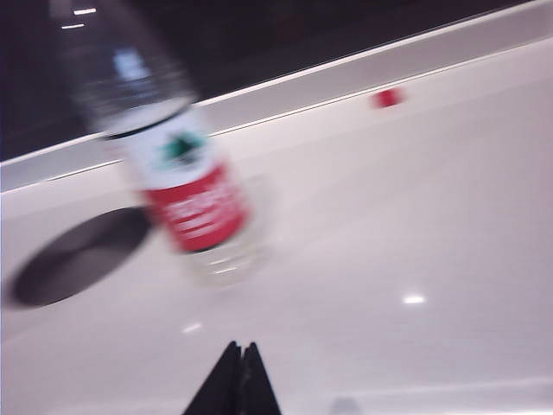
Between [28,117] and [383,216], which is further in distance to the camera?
[28,117]

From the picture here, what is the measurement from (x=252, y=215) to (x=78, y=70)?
0.20 metres

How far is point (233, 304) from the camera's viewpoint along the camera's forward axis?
0.893 ft

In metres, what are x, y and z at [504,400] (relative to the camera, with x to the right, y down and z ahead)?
(0.093, 0.082, 0.165)

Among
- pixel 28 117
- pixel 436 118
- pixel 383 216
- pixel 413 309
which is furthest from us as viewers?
pixel 28 117

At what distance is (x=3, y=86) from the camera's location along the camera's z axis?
0.70 m

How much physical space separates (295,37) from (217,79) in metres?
0.14

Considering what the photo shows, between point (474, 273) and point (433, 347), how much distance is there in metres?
0.06

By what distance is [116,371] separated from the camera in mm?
253

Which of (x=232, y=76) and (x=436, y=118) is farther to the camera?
(x=232, y=76)

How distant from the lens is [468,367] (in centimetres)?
18.3

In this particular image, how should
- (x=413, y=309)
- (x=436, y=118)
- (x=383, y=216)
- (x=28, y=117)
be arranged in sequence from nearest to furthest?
(x=413, y=309) < (x=383, y=216) < (x=436, y=118) < (x=28, y=117)

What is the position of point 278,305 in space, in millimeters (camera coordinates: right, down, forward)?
(-2, 65, 257)

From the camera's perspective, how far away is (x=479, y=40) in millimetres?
563

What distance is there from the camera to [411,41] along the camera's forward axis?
1.888 feet

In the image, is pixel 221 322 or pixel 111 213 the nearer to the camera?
pixel 221 322

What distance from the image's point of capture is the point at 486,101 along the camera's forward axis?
0.44m

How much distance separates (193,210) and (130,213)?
0.25 m

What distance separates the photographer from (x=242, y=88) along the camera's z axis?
2.143ft

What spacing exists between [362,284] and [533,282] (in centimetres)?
9.3

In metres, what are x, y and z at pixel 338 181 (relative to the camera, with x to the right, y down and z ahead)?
(0.055, -0.024, 0.382)

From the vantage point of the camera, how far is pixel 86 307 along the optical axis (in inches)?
12.87

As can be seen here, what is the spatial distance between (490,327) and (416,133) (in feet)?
0.88
